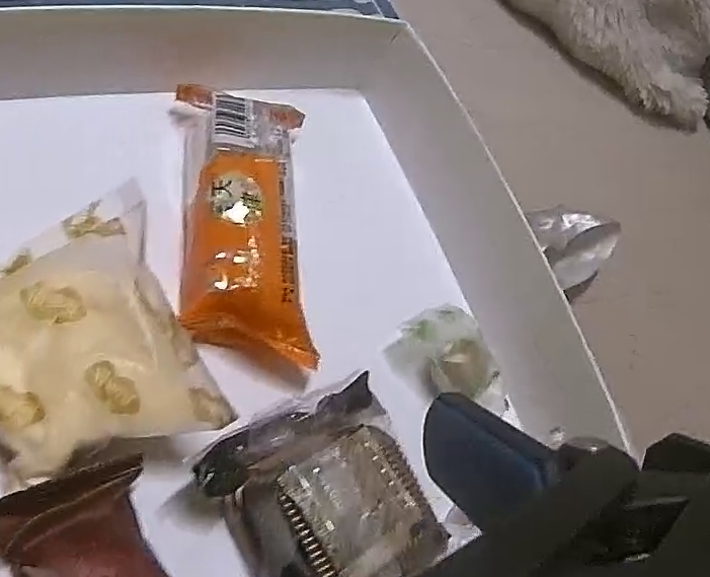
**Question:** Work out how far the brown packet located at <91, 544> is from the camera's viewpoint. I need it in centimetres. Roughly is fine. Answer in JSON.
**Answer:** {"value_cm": 22}

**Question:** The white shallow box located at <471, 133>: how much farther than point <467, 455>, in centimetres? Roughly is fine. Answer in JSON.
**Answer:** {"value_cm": 23}

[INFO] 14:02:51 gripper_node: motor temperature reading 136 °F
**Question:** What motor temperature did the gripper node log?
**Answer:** 136 °F

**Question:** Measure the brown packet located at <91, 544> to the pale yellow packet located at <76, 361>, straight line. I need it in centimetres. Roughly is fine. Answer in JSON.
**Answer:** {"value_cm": 6}

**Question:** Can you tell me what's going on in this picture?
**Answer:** A dark gripper reaches into a shallow open container holding several individually wrapped packets, with a fluffy item and a shiny wrapper outside it.

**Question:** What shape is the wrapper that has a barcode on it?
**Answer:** It is a long, narrow rectangle with flat sealed ends.

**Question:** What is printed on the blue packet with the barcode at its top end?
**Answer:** That packet is orange, with Chinese characters on it.

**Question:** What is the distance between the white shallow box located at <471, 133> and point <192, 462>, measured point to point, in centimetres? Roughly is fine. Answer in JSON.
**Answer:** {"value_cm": 20}

